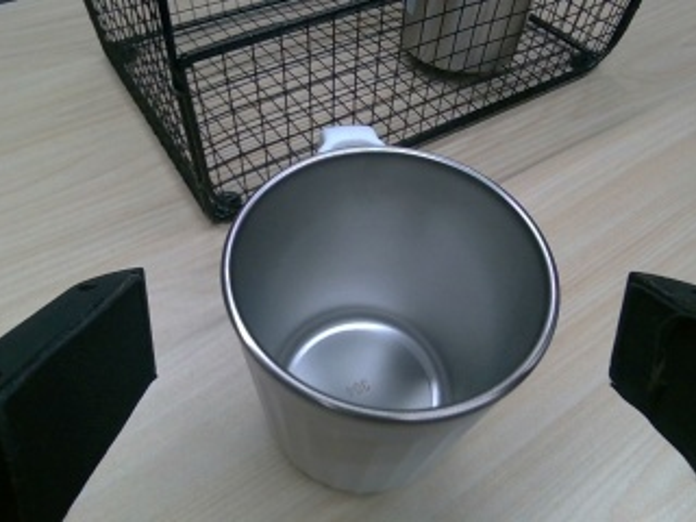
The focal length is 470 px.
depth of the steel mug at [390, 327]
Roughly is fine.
0.20 metres.
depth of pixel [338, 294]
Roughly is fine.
0.19 metres.
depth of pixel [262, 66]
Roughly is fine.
0.34 metres.
